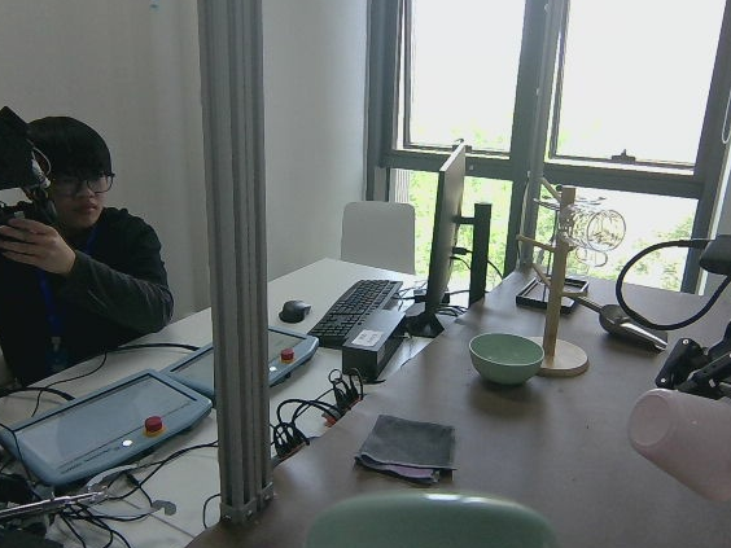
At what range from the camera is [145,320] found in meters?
1.431

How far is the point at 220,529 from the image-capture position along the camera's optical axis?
0.726 m

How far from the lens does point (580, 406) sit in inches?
39.92

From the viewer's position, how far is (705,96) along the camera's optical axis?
2.674 metres

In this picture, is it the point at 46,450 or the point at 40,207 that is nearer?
the point at 46,450

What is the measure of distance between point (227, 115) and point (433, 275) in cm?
72.8

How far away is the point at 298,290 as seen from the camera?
71.20 inches

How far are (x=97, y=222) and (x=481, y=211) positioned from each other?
0.935 meters

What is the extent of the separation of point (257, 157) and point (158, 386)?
2.420 ft

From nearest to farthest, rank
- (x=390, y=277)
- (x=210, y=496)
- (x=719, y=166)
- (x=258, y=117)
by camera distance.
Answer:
(x=258, y=117)
(x=210, y=496)
(x=390, y=277)
(x=719, y=166)

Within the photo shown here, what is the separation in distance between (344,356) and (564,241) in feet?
1.709

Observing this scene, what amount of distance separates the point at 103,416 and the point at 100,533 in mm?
278

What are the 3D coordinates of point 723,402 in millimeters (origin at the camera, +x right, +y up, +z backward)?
(314, -112, -522)

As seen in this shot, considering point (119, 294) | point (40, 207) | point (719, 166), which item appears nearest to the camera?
point (40, 207)

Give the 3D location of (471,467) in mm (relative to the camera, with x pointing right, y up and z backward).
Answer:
(149, -273, -852)

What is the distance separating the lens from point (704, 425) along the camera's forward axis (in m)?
0.484

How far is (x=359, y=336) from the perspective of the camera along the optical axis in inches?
53.22

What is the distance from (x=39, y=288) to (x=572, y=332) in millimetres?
1172

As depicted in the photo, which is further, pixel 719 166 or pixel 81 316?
pixel 719 166

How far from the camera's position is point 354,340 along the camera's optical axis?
132.9 cm

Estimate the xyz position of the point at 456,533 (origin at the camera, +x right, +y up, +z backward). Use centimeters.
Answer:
(2.0, -5.5, -12.9)

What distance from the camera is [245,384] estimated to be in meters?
0.687

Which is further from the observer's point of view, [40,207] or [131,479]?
[40,207]
